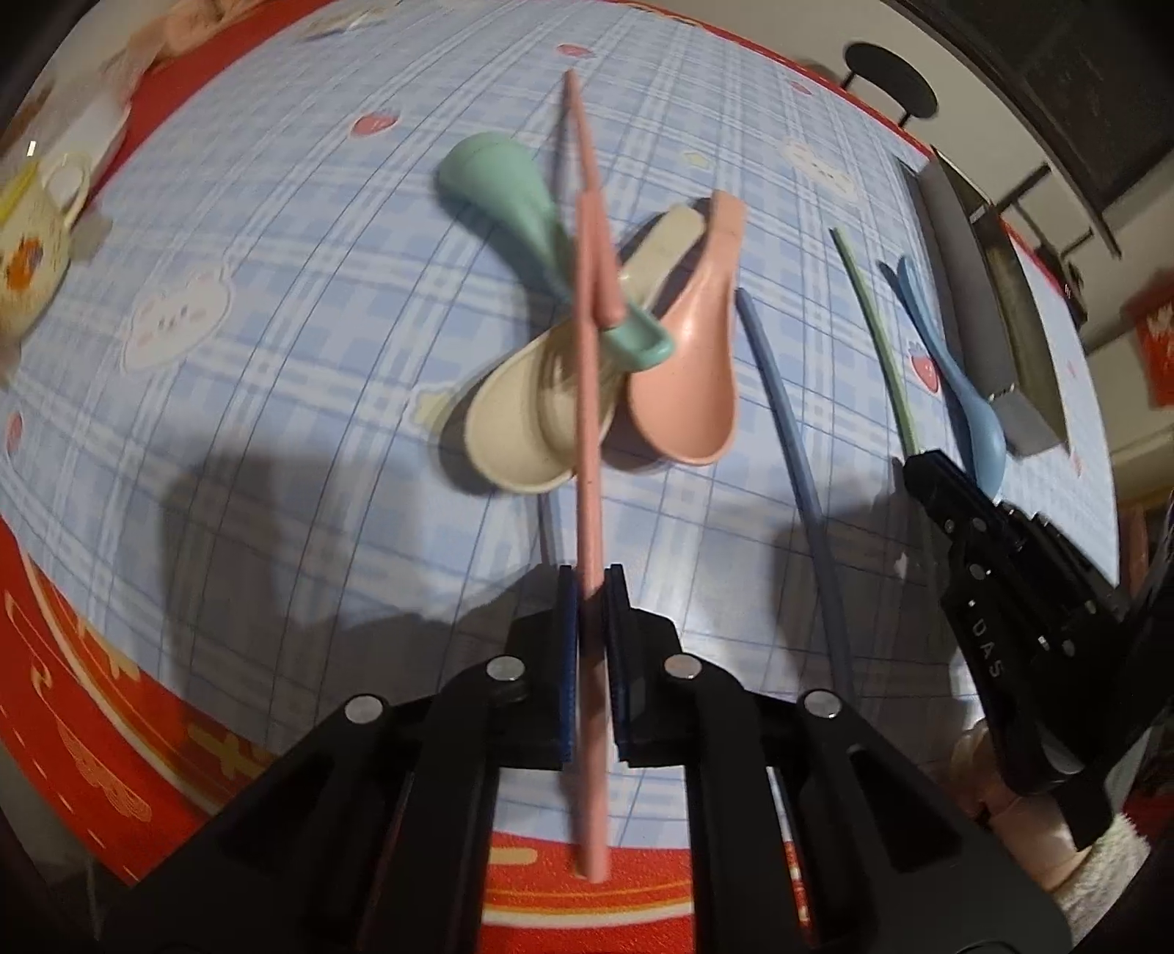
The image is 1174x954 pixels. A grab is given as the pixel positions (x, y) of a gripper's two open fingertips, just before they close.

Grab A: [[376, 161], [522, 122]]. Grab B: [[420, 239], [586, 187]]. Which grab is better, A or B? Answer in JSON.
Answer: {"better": "B", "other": "misses"}

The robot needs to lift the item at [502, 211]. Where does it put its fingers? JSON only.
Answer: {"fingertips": [[463, 243], [569, 197]]}

